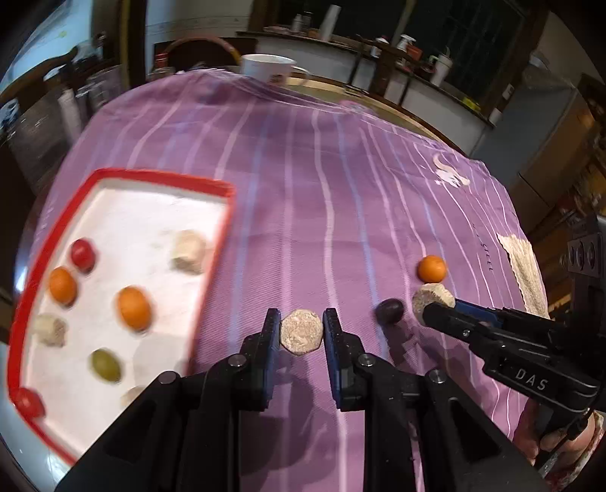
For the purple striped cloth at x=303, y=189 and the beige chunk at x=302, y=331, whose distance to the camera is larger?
the purple striped cloth
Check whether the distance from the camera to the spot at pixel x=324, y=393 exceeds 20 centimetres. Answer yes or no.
no
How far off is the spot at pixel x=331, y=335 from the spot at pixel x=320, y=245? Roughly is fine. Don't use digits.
fourteen centimetres
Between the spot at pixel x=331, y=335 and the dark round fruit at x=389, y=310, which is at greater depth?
the dark round fruit at x=389, y=310
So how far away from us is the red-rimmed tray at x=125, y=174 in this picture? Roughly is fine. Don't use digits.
twenty centimetres
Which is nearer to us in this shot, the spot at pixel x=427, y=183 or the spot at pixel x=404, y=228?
the spot at pixel x=404, y=228
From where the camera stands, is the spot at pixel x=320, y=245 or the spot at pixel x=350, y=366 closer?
the spot at pixel x=350, y=366
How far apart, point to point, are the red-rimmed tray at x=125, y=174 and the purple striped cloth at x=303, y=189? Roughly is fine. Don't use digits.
twenty-two centimetres
